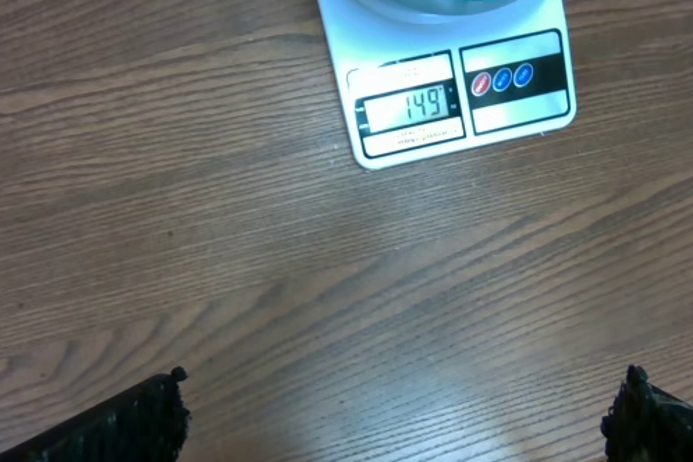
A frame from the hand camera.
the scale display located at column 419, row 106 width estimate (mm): 21
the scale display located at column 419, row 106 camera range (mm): 293
